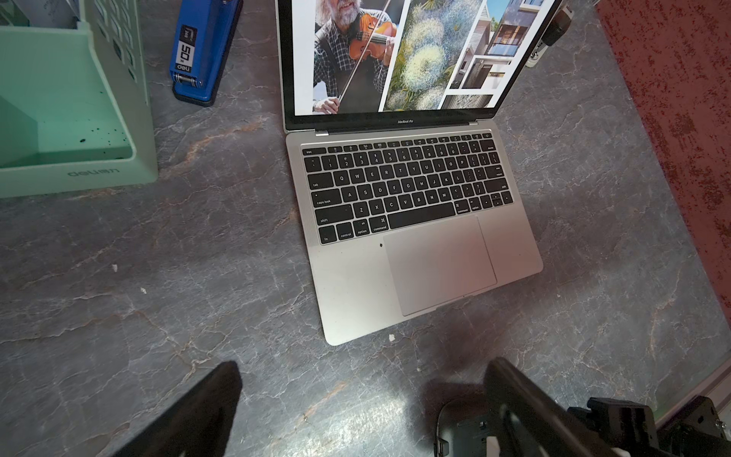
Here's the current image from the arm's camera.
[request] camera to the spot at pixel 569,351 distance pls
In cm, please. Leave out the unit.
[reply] 34.5
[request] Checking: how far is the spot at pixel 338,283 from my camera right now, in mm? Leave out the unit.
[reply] 262
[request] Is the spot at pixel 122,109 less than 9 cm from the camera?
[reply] Nope.
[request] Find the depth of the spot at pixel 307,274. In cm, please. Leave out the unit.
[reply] 26.3
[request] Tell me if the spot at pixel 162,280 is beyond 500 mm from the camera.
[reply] Nope.
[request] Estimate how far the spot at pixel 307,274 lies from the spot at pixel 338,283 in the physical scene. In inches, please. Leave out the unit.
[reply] 1.3
